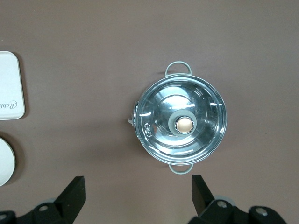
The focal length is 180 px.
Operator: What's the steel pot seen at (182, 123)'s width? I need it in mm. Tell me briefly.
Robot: In reality, the steel pot seen at (182, 123) is 242 mm wide.
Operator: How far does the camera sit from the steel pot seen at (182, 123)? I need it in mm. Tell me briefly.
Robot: The steel pot seen at (182, 123) lies at roughly 422 mm from the camera.
